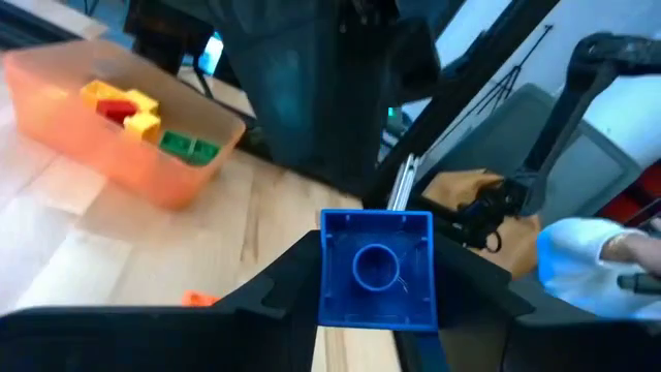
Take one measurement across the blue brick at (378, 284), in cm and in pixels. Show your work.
Real span ≈ 3.1 cm
Edges: (378, 329), (380, 210)
Span in the image = √((380 − 378)² + (329 − 210)²) = 119 px
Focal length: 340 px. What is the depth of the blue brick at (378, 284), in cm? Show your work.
Distance from the camera = focal length × real span ÷ span in the image = 340 × 3.1 ÷ 119 = 8.9 cm
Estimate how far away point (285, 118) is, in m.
0.087
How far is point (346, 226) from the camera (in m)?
0.096
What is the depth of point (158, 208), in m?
0.329
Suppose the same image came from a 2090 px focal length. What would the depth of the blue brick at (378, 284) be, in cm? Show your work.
Distance from the camera = focal length × real span ÷ span in the image = 2090 × 3.1 ÷ 119 = 54.4 cm
